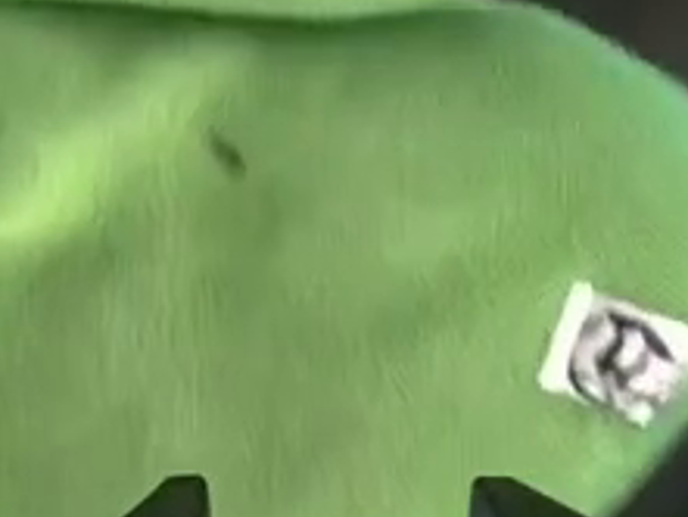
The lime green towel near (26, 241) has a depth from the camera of 16.5 cm.
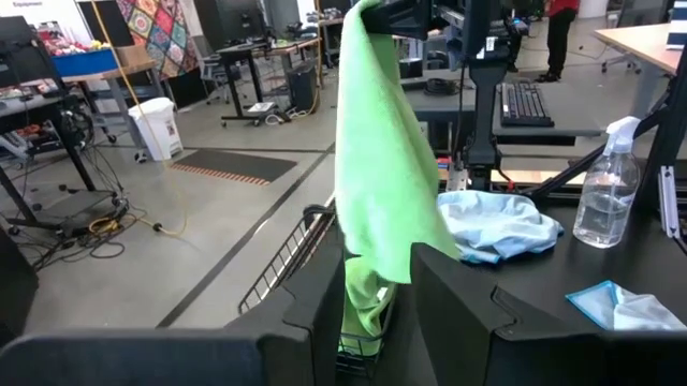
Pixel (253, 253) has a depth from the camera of 225.6 cm.
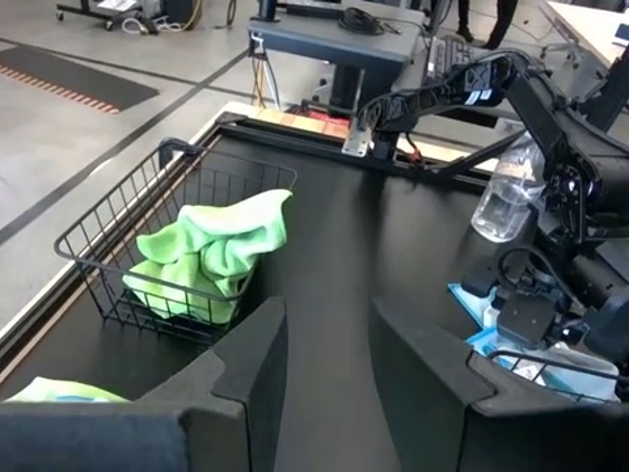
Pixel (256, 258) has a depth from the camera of 54.2 cm.
